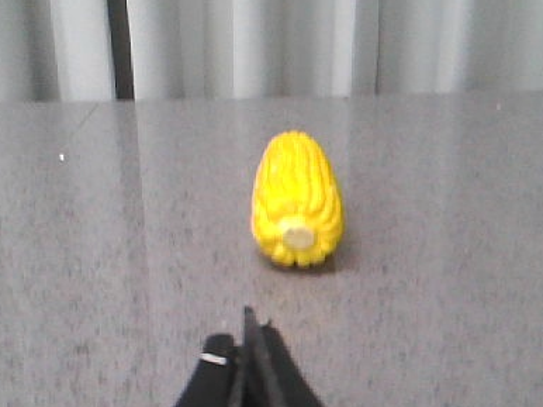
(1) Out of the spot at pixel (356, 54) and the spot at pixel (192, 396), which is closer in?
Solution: spot at pixel (192, 396)
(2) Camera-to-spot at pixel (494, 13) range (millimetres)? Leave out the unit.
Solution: 765
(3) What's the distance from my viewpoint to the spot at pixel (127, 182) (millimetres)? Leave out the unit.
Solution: 516
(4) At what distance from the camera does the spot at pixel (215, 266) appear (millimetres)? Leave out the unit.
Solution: 389
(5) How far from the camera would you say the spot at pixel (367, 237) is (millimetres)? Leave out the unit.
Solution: 425
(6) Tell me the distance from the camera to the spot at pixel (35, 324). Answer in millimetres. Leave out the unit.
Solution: 332
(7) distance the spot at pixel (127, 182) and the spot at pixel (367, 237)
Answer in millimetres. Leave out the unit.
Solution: 194
